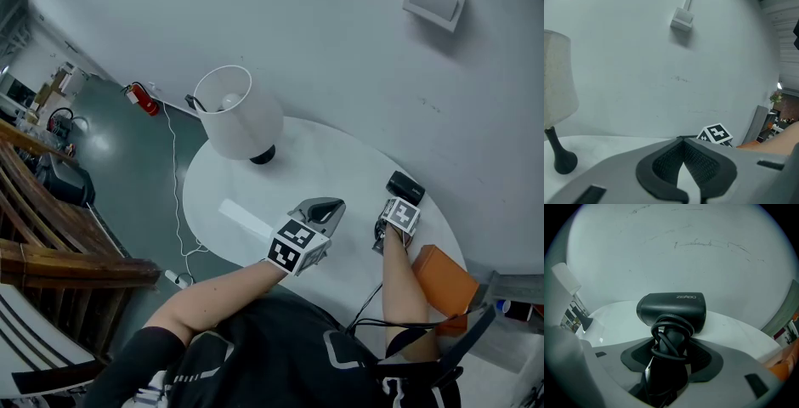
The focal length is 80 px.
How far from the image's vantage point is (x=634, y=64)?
0.308 meters

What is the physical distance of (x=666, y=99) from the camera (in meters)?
0.378

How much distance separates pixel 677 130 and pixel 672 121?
0.066 m

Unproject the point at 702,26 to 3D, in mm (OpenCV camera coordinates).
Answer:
(147, -388, 311)

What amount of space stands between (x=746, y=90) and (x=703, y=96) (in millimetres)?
451

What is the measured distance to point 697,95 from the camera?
1.342ft

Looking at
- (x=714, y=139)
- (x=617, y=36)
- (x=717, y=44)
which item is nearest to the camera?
(x=714, y=139)

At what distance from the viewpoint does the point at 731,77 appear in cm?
43.3

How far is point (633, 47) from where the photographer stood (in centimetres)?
28.6

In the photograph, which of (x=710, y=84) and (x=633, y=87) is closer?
(x=633, y=87)

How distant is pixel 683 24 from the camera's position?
0.870 feet

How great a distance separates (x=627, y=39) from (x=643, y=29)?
75 mm

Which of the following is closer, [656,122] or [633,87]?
[633,87]

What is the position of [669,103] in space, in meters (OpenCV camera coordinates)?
(-0.010, 0.006, 0.386)

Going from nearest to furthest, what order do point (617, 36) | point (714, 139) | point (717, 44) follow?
point (714, 139)
point (617, 36)
point (717, 44)

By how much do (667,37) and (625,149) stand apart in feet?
1.678

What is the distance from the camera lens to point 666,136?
17.00 inches

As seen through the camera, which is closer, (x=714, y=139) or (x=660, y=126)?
(x=714, y=139)

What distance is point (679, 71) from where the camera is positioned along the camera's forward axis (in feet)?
1.167

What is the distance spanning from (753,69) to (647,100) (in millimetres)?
849

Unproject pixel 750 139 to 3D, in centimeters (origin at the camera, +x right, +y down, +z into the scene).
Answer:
(91.7, 46.2, 66.4)

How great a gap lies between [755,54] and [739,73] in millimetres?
335

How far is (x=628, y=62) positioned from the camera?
30.1 cm
